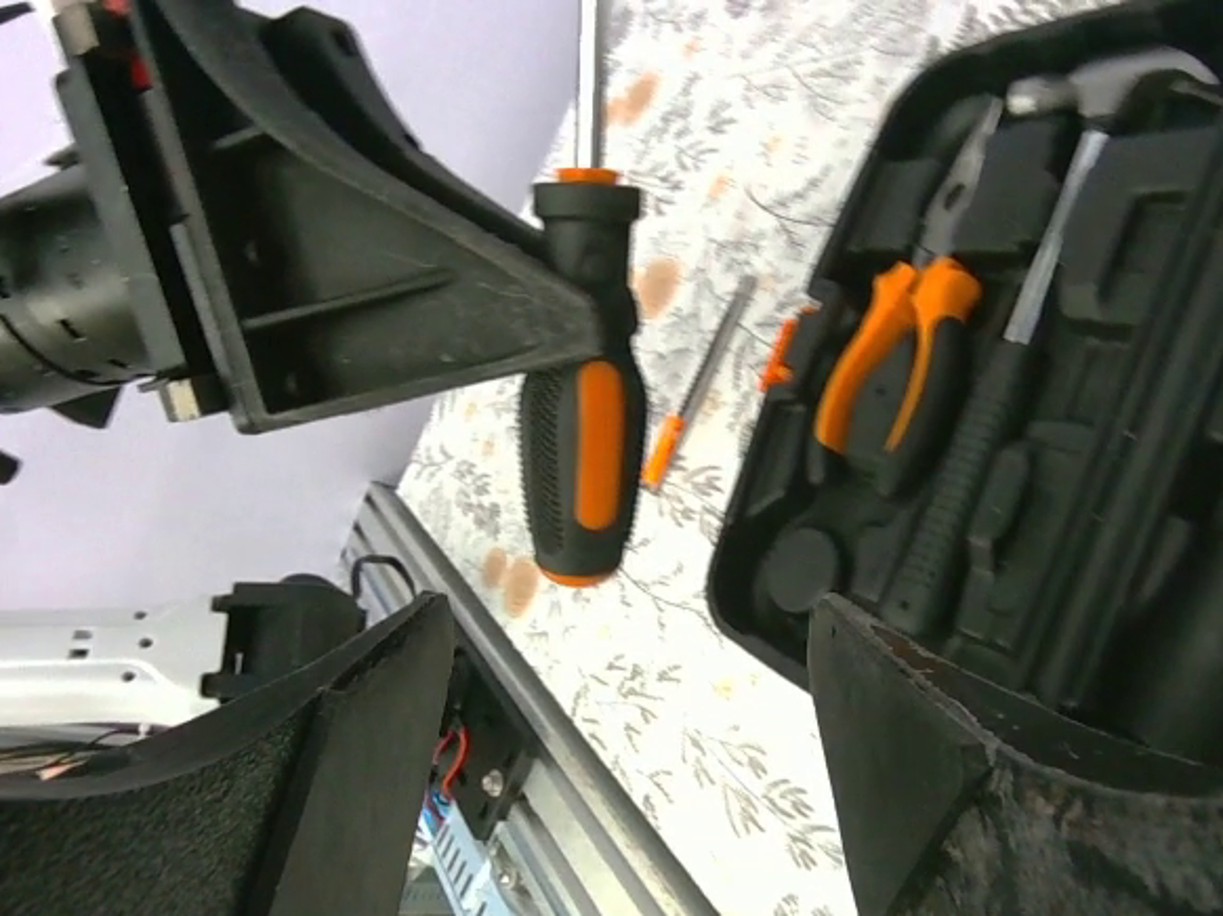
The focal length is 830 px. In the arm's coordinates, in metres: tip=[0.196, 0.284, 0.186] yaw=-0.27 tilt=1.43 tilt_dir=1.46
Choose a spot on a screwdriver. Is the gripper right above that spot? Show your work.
Screwdriver: at (585, 410)
Spot straight below the gripper: (1071, 748)
Gap right in the picture: about -0.015 m
Gap up in the picture: about 0.054 m
Picture right, in the arm's axes = (cos(yaw), sin(yaw)) = (cos(-0.27), sin(-0.27)) = (0.964, -0.267)
Picture up, in the arm's axes = (-sin(yaw), cos(yaw)) = (0.267, 0.964)
Move = gap right * picture right + gap up * picture up = -0.015 * (0.964, -0.267) + 0.054 * (0.267, 0.964) = (0.000, 0.056) m
Goal = tip + move = (0.196, 0.284) + (0.000, 0.056) = (0.196, 0.340) m
Distance to move = sqrt(0.000^2 + 0.056^2) = 0.056 m
Lined up (within 0.02 m)? 0.056 >= 0.02, so no
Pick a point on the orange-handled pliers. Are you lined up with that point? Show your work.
Orange-handled pliers: at (925, 299)
Spot straight below the gripper: (1071, 748)
Gap right in the picture: about 0.002 m
Gap up in the picture: about 0.159 m
Picture right, in the arm's axes = (cos(yaw), sin(yaw)) = (cos(-0.27), sin(-0.27)) = (0.964, -0.267)
Picture up, in the arm's axes = (-sin(yaw), cos(yaw)) = (0.267, 0.964)
Move = gap right * picture right + gap up * picture up = 0.002 * (0.964, -0.267) + 0.159 * (0.267, 0.964) = (0.044, 0.153) m
Goal = tip + move = (0.196, 0.284) + (0.044, 0.153) = (0.240, 0.437) m
Distance to move = sqrt(0.044^2 + 0.153^2) = 0.159 m
Lined up (within 0.02 m)? 0.159 >= 0.02, so no
